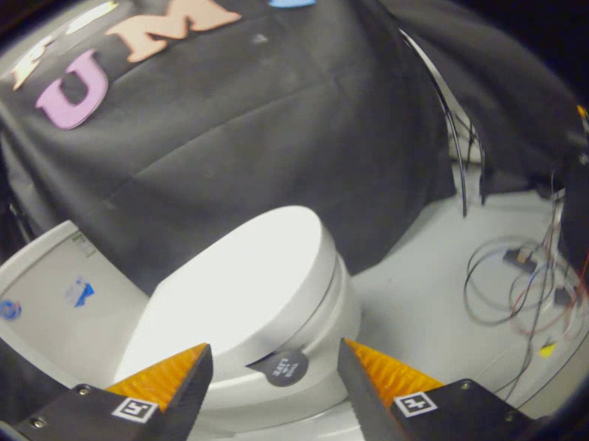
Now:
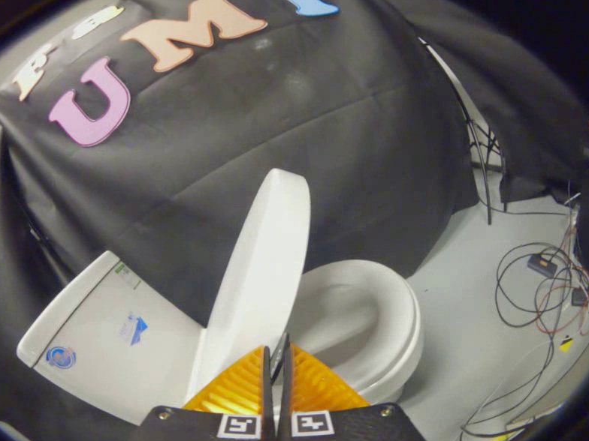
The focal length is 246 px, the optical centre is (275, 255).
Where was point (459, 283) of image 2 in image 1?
[420, 271]
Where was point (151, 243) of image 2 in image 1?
[115, 220]
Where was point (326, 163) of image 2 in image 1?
[282, 143]
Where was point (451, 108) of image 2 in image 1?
[425, 97]
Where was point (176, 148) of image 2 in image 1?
[142, 130]
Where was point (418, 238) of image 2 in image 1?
[379, 224]
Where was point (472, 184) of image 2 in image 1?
[448, 177]
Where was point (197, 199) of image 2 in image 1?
[158, 177]
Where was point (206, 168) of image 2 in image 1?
[168, 148]
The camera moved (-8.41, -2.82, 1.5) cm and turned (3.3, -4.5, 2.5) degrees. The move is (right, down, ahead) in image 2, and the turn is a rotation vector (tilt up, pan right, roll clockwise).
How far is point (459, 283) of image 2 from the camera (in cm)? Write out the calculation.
Same point in image 1: (420, 271)
Lens distortion: too large to triangulate
Depth by eye ≈ 66.1 cm
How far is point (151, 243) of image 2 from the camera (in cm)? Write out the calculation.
Same point in image 1: (115, 220)
Lens distortion: too large to triangulate
Depth by eye ≈ 74.4 cm
